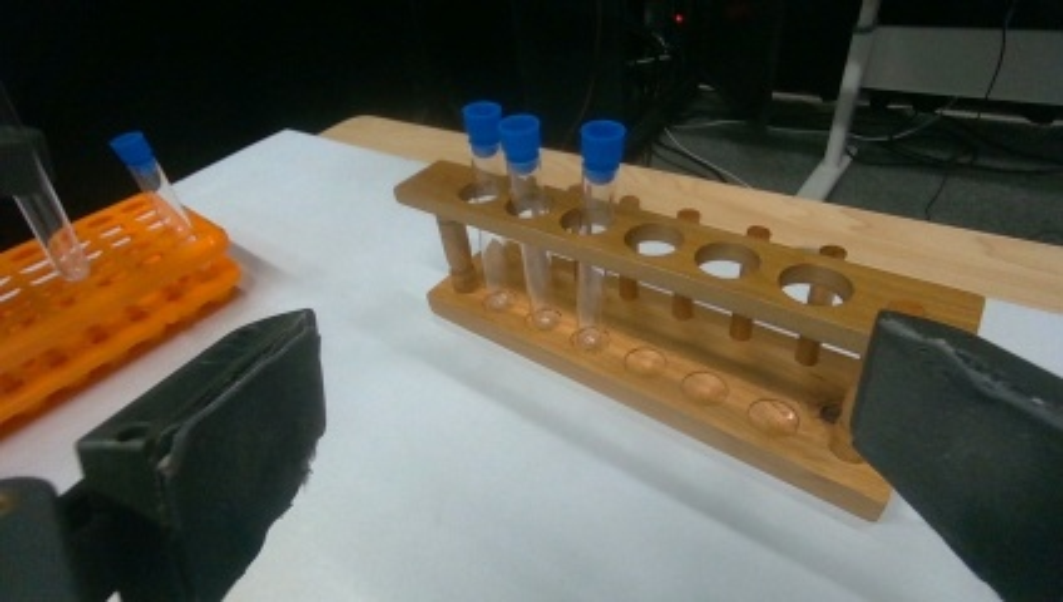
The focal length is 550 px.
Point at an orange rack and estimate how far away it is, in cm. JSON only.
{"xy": [76, 324], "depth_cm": 29.4}
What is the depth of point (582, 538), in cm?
21.2
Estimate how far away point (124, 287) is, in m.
0.309
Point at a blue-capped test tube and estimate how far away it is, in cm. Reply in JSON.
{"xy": [517, 129], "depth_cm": 21.6}
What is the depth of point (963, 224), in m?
1.319
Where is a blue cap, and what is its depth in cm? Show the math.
Location: (602, 131)
Edge pixels: (604, 121), (604, 176)
Span in the image = 176 - 121 = 55 px
True span ~ 2.1 cm
Depth = focal length * true span / span in the image = 550 * 2.1 / 55 = 21.0 cm
